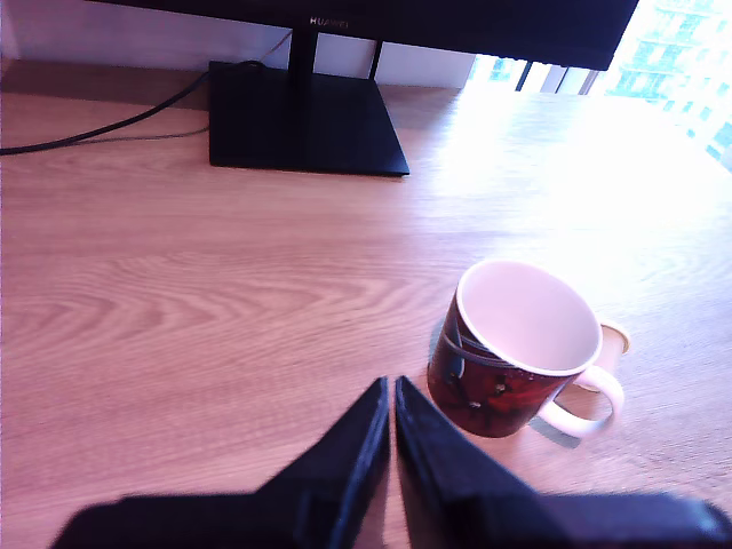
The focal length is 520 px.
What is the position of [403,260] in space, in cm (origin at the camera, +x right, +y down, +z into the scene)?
(3.0, -1.2, 41.3)

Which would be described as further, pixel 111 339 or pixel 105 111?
pixel 105 111

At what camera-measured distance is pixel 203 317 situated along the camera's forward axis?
0.336 m

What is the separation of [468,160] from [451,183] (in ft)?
0.177

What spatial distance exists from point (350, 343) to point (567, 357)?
13.4 centimetres

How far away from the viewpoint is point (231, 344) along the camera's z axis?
1.070ft

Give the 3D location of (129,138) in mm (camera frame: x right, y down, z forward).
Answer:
(-202, -118, 450)

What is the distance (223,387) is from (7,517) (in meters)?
0.115

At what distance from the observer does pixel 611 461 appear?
1.062 feet

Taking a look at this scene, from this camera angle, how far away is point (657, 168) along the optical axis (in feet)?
2.020

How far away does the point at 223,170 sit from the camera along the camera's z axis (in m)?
0.445

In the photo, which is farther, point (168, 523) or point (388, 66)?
point (388, 66)

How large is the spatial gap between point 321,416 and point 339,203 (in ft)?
0.666

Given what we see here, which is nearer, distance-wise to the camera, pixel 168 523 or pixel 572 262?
pixel 168 523

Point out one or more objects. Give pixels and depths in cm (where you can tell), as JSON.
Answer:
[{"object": "wood-grain table", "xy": [184, 297], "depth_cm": 34.4}, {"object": "red-and-black ceramic cup", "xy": [516, 350]}]

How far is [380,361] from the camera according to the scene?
341 mm

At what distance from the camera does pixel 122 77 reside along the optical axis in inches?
20.35

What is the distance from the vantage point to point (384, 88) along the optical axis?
61.9cm
